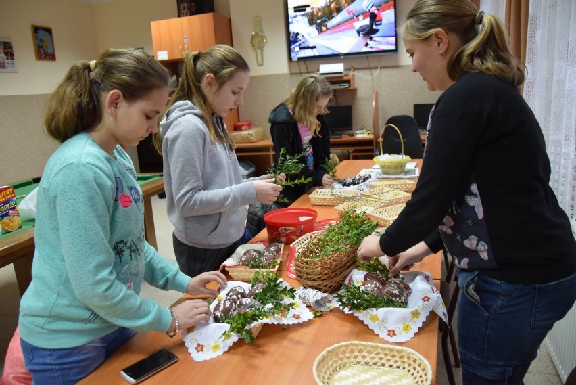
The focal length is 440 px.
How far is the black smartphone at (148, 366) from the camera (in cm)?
106.4
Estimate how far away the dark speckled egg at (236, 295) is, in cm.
128.2
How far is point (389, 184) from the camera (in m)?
2.574
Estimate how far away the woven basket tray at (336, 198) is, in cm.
244.3
